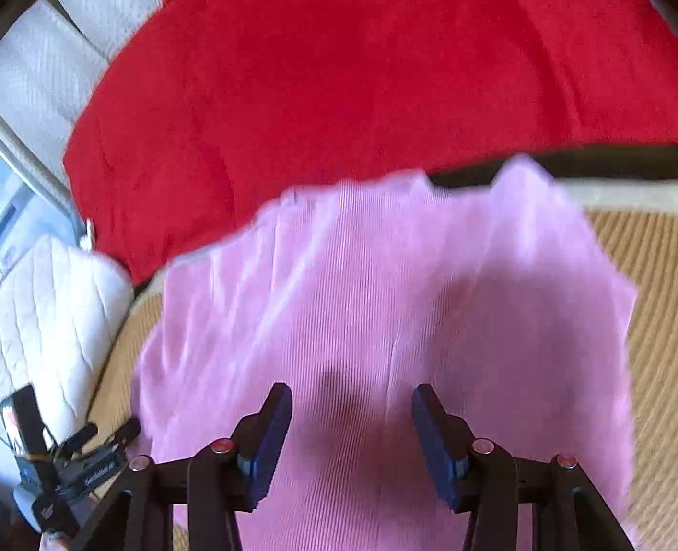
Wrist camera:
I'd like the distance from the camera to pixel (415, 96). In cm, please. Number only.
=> 29.0
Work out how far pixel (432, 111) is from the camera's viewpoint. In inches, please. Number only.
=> 11.4
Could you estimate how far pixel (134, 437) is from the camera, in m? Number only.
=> 0.233
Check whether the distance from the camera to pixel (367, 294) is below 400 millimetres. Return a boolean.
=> True
